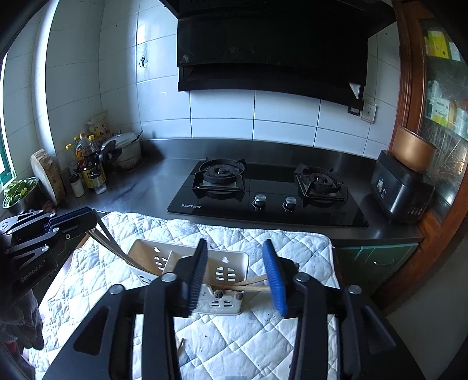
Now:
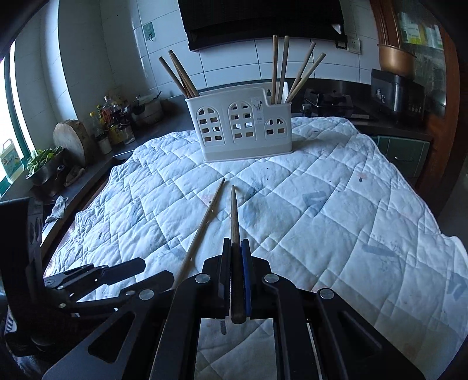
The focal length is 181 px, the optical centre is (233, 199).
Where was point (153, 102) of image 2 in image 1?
[131, 145]
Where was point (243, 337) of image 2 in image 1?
out of view
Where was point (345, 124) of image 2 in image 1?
[322, 255]
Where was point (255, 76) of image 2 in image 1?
[246, 134]
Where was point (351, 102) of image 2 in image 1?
[345, 192]
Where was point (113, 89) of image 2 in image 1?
[98, 115]
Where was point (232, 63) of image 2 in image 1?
[224, 115]
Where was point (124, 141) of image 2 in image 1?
[95, 188]
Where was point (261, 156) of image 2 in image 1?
[205, 313]
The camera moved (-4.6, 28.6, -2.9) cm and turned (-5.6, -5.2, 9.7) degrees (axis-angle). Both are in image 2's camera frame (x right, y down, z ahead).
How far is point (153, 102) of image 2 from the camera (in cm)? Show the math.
Match in image 1: (131, 145)
Lens distortion: too large to triangulate
Estimated depth ≈ 86.0 cm
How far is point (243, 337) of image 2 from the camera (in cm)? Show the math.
Match in image 1: out of view, so can't triangulate
Estimated depth ≈ 12.8 cm
